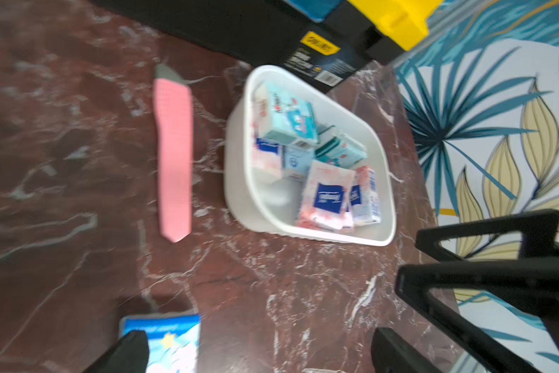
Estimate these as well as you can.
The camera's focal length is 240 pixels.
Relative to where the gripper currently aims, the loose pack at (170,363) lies six centimetres to the left and eight centimetres down.
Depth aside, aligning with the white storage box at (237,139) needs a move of two centimetres to the left and four centimetres up.
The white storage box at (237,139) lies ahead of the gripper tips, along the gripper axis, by sixteen centimetres.
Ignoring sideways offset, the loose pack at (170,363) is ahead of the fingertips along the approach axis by four centimetres.
